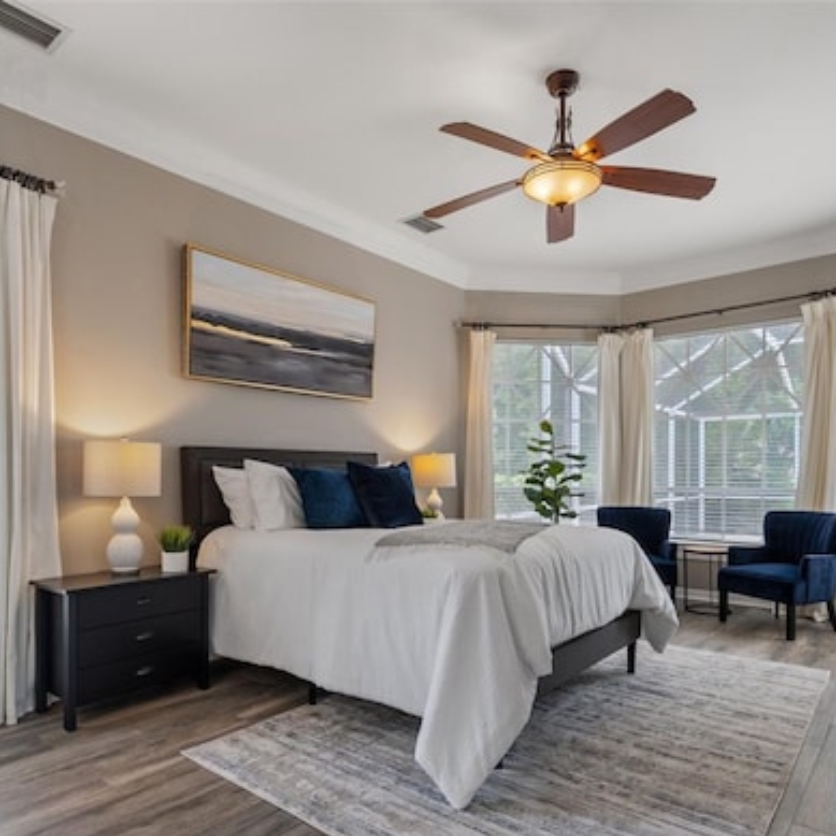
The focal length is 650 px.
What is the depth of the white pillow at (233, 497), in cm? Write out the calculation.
Edge pixels: (227, 466), (243, 529)
True size: about 38.6 cm
Size in pixels = sqrt((243 - 227)^2 + (529 - 466)^2) = 65 px
Distance from the camera = focal length * true size / size in pixels = 650 * 38.6 / 65 = 386.0 cm
